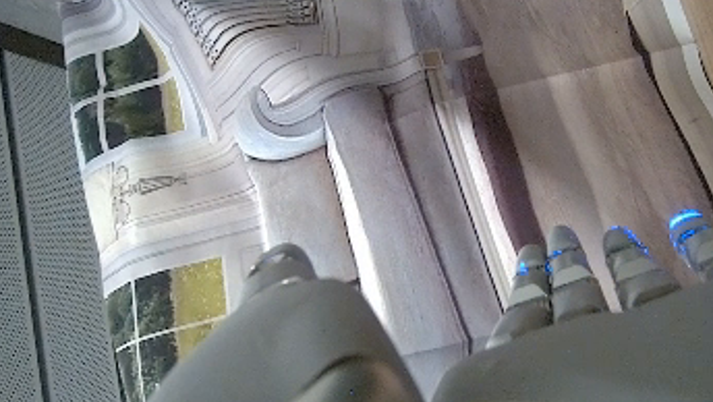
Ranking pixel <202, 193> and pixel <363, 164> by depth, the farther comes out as pixel <202, 193>.
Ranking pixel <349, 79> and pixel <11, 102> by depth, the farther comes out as pixel <11, 102>.
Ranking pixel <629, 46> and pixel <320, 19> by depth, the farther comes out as pixel <320, 19>.
